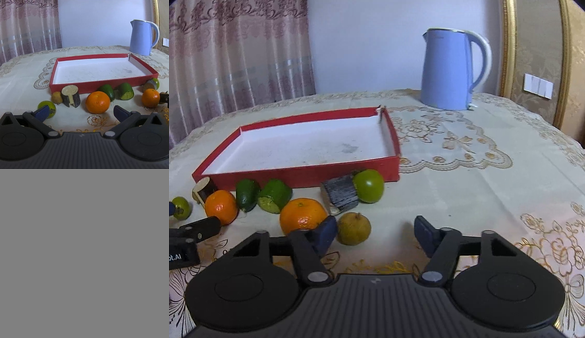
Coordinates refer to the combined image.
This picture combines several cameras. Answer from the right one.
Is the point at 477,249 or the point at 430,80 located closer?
the point at 477,249

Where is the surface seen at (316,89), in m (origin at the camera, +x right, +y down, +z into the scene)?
(-0.441, -0.631, 1.337)

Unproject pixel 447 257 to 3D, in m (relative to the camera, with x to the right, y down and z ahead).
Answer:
(0.028, 0.033, 0.067)

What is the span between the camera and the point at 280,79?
108.3 centimetres

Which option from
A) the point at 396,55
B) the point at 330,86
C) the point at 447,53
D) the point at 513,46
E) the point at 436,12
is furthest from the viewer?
the point at 330,86

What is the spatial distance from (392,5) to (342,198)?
46.70 inches

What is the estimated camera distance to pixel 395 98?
1.870 feet

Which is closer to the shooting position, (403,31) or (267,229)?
(267,229)

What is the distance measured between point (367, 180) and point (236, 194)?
6.22 inches

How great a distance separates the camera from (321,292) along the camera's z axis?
0.048m

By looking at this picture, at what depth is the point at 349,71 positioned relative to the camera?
1167 millimetres

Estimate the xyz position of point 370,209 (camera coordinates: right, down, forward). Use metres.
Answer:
(-0.005, 0.038, 0.200)

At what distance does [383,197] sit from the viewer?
0.215 meters

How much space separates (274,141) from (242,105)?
85.5 centimetres

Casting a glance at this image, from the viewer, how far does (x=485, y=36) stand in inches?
28.43

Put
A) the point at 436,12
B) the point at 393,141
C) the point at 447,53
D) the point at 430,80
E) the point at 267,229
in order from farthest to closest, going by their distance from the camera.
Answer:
the point at 436,12, the point at 430,80, the point at 447,53, the point at 393,141, the point at 267,229

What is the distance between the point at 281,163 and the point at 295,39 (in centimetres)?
126.9

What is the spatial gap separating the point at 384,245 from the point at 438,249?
96 millimetres

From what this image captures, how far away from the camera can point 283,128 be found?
1.201ft

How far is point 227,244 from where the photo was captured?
0.496 feet

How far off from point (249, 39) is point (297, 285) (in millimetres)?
1227

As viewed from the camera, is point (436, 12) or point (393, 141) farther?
point (436, 12)

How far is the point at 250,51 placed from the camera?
0.767 metres
